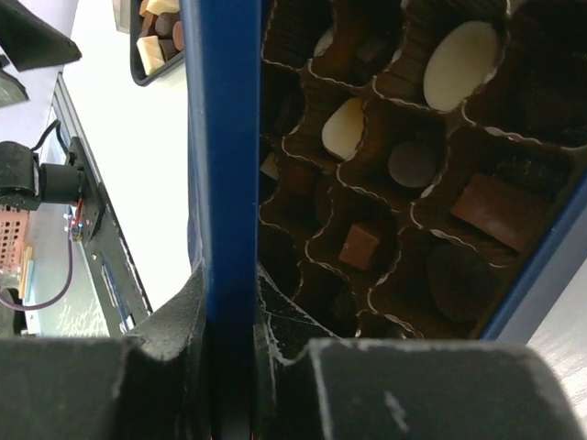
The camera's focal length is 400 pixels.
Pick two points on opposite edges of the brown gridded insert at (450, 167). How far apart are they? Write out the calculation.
Real size ≈ 14.2 cm
Endpoints: (278, 165), (584, 170)
Size in pixels = √((584 − 278)² + (170 − 165)²) = 306 px
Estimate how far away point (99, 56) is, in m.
0.607
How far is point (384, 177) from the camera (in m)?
0.203
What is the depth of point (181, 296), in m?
0.103
